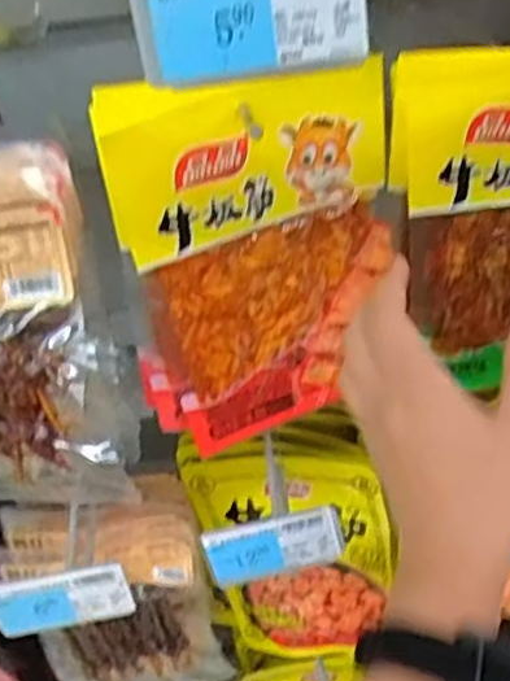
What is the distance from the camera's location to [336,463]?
2.088ft

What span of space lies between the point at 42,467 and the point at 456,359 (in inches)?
10.49

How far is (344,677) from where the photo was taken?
33.78 inches

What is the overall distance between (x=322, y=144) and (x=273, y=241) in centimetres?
5.9

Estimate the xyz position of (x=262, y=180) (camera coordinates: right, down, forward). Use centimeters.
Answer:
(0.5, -8.5, 44.5)

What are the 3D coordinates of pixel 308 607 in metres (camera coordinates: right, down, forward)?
(0.049, 0.248, 0.727)

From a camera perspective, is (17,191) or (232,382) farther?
(232,382)

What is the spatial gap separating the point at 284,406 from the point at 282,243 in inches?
4.33

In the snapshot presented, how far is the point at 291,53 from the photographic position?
32.0 cm

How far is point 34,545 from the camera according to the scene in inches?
25.16

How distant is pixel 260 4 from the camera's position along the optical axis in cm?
31.0

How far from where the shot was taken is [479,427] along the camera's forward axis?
346mm

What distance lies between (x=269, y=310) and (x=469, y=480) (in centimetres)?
18.6

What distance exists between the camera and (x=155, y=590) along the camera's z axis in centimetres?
64.0

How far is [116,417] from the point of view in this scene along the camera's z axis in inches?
21.03

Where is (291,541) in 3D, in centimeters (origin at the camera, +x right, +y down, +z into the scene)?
(2.2, 12.4, 48.6)

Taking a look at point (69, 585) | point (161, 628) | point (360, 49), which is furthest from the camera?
point (161, 628)

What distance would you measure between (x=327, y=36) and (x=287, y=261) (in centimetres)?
17.2

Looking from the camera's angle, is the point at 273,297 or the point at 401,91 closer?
the point at 401,91

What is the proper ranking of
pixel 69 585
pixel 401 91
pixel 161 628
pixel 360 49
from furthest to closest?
1. pixel 161 628
2. pixel 69 585
3. pixel 401 91
4. pixel 360 49

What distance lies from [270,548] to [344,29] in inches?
11.78

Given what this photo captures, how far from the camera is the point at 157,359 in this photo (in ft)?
1.681
